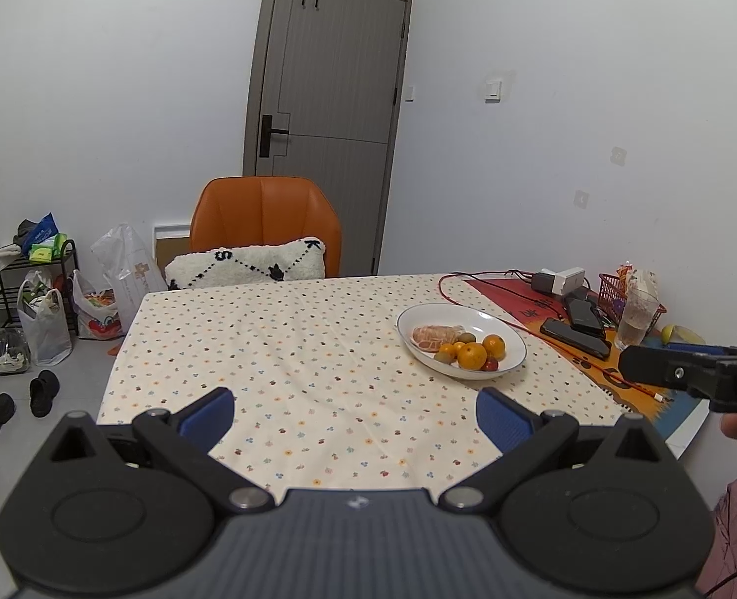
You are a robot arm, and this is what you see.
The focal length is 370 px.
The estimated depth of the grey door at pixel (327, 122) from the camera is 75.8 inches.
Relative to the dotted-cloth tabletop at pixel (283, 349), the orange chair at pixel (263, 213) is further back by 23.5 inches.
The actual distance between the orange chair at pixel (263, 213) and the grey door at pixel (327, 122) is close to 43.2 inches.
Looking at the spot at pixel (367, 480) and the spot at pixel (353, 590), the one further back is the spot at pixel (367, 480).
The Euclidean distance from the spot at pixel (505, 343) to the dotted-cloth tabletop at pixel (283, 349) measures 13.5 inches.
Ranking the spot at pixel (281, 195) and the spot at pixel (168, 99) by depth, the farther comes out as the spot at pixel (168, 99).
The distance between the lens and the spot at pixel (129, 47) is 50.1 inches.
